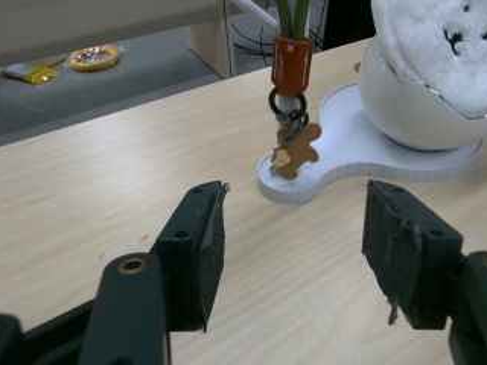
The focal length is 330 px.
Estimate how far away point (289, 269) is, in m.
0.240
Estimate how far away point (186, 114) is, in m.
0.387
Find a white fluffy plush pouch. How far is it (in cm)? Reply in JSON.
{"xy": [472, 47], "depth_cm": 25.5}
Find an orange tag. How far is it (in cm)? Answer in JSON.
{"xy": [292, 50], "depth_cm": 20.3}
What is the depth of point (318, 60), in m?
0.487
